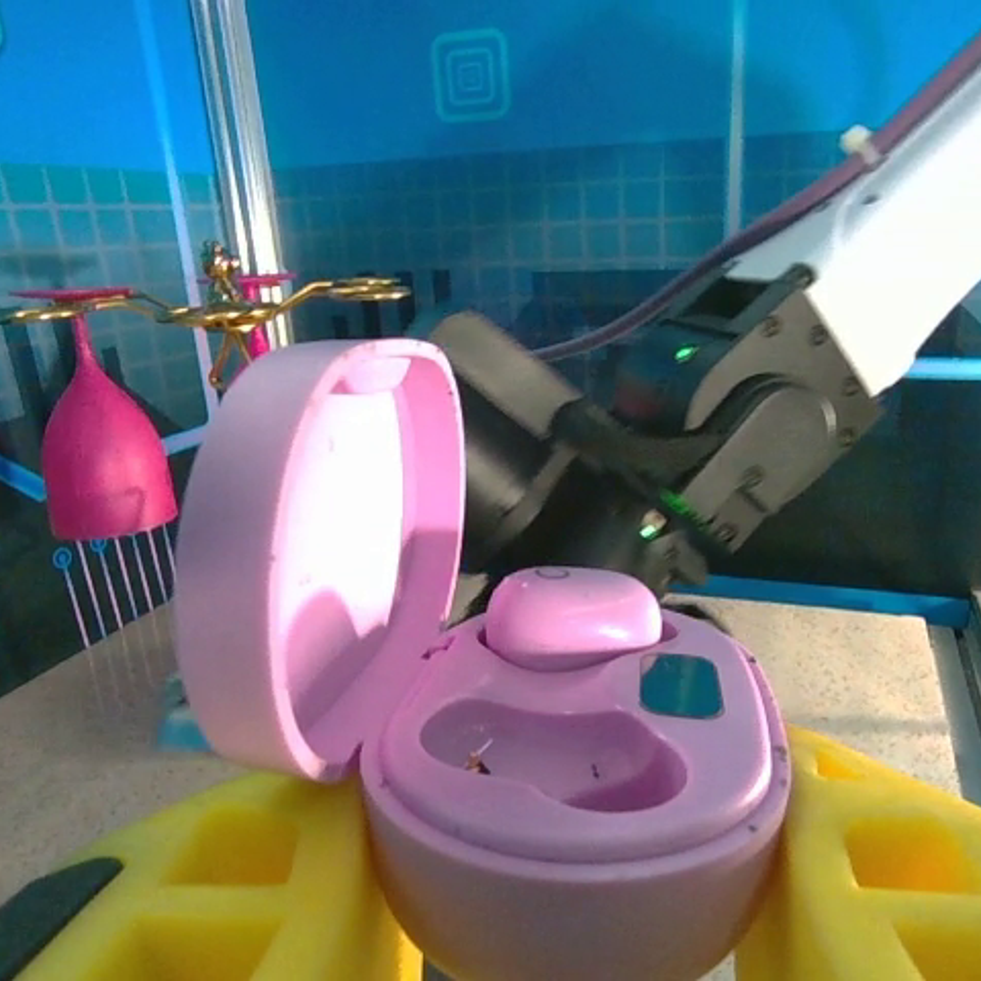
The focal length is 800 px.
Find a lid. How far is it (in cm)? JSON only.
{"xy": [317, 546], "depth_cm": 8.1}
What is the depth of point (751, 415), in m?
0.235
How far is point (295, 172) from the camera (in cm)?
82.0
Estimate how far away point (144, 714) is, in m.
0.595
